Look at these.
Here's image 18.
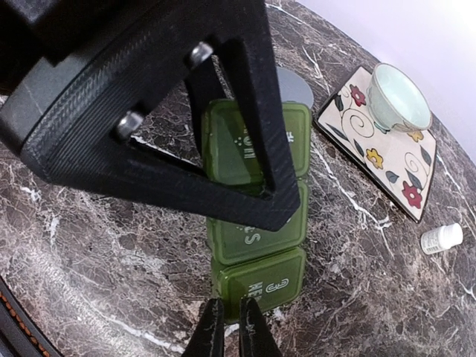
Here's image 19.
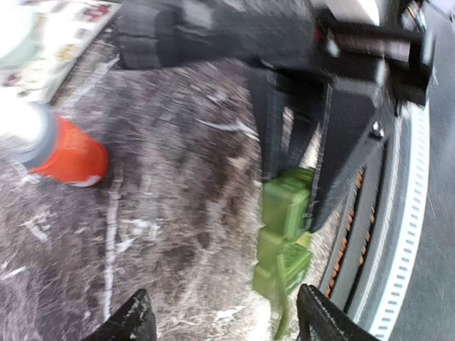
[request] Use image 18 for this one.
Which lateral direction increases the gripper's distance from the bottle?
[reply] left
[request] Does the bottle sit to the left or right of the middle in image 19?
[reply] left
